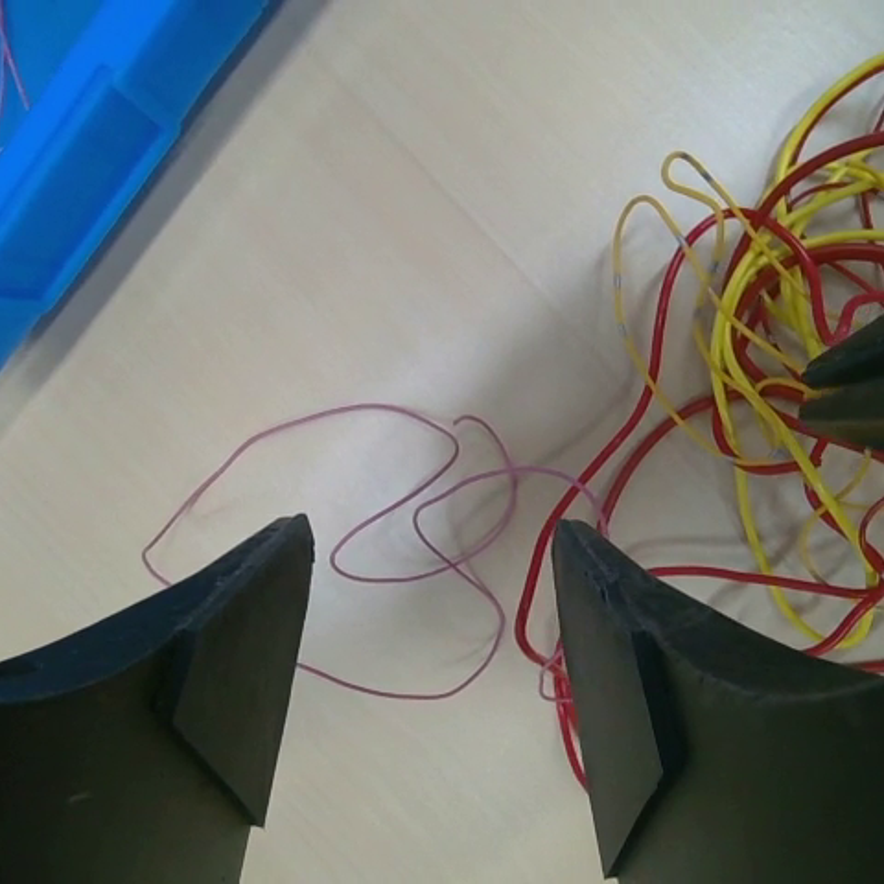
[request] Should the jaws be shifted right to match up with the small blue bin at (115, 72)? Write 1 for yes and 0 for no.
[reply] 0
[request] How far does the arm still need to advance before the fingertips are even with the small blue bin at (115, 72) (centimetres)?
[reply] 10.5 cm
